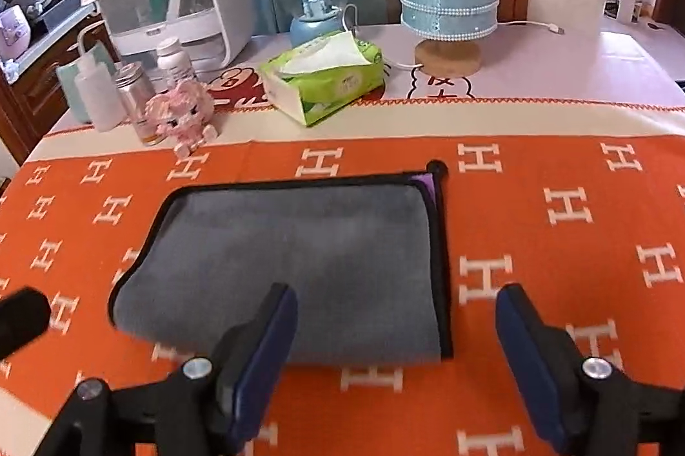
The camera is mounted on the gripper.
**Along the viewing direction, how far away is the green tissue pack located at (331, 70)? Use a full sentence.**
The green tissue pack located at (331, 70) sits 44.7 centimeters from the camera.

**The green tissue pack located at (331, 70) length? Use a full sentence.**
The true length of the green tissue pack located at (331, 70), not its pixel size, is 15.6 centimeters.

